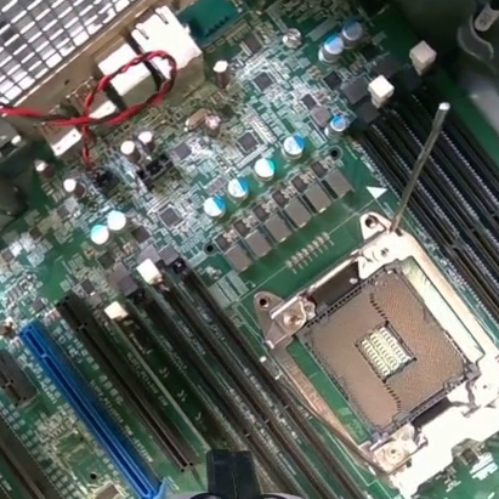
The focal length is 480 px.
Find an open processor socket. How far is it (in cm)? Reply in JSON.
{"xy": [392, 352], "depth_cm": 20.3}
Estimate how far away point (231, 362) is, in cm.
20.5
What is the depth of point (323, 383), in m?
0.20
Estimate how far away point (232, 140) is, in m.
0.21
